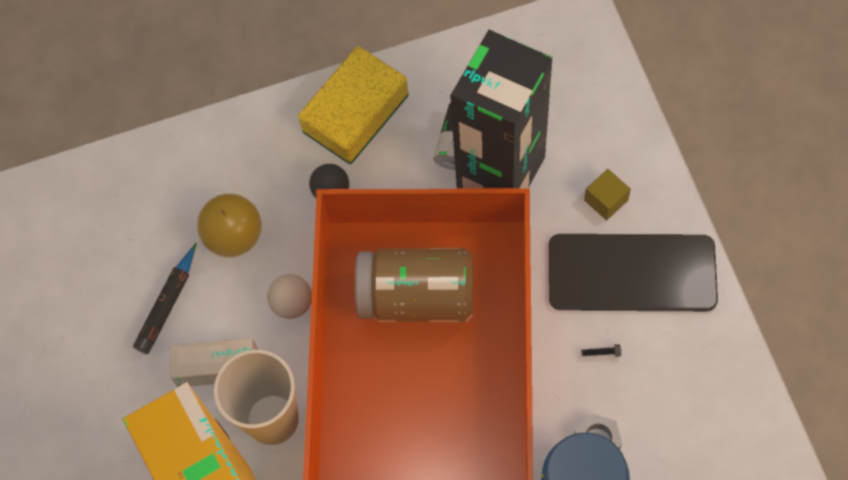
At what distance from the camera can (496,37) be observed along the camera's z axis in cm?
123.6

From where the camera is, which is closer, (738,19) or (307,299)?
(307,299)

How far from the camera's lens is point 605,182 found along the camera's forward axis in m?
1.37

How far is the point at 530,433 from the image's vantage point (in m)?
1.24

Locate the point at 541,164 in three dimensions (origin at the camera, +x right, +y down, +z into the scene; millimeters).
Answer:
(117, -75, 1416)

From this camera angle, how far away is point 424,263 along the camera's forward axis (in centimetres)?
130.8

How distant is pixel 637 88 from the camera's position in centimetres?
144.3

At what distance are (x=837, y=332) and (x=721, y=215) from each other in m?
0.23

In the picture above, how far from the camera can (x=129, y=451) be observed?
1.33 m

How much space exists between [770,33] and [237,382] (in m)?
1.20

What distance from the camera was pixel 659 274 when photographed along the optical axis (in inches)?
53.54

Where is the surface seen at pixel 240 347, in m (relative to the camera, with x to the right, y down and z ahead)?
(-0.171, 0.100, 1.327)

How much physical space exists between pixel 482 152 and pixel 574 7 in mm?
270

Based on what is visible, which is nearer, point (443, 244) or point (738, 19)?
point (443, 244)

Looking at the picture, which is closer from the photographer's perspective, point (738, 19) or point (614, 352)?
point (614, 352)

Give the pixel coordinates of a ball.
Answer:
(328, 178)

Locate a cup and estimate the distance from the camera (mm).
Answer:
[258, 396], 1330 mm

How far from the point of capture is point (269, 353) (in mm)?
1245

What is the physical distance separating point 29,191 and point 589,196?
56.1 centimetres
